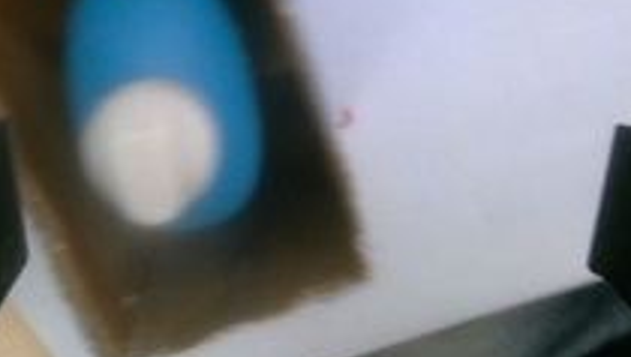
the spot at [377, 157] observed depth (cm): 37
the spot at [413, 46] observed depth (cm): 35
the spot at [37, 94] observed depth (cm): 21
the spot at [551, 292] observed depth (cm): 41
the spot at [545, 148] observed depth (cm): 37
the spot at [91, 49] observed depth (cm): 19
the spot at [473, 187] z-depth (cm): 38
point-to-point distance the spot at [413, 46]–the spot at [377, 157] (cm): 6
